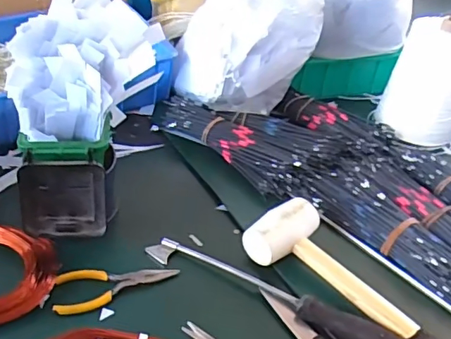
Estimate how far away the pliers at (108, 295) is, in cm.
48.6
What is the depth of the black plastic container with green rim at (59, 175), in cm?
51.3
